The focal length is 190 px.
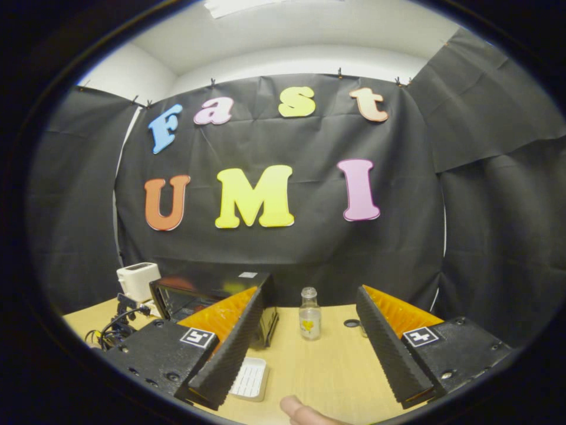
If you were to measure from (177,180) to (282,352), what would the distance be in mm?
966

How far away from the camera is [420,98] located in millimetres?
690

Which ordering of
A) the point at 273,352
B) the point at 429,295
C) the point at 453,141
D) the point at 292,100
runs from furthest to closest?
the point at 292,100 > the point at 429,295 > the point at 453,141 > the point at 273,352

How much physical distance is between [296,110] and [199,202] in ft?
2.361

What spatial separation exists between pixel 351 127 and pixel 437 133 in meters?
0.463

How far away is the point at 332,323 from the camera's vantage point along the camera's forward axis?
0.517 metres

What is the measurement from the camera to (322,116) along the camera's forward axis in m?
0.843

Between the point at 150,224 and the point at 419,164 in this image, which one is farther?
the point at 150,224

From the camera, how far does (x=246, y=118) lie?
880mm

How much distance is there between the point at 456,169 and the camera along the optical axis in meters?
0.546

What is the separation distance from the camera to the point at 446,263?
1.993ft

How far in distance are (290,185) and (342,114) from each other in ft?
1.668

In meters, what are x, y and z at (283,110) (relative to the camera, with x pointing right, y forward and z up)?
(-0.016, 0.868, 0.612)

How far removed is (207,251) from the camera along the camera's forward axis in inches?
33.11

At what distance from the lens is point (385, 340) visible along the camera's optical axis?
6.5 cm

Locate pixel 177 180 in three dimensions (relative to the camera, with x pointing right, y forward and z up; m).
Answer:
(-0.568, 0.882, 0.192)

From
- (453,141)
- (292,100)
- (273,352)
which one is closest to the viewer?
(273,352)

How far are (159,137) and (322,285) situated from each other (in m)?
1.328

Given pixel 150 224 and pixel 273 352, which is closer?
pixel 273 352

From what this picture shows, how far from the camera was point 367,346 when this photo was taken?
348 millimetres

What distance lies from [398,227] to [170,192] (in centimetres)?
114.9

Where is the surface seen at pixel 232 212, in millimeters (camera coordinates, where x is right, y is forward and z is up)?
(-234, 847, 2)

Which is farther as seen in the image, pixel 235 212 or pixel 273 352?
pixel 235 212
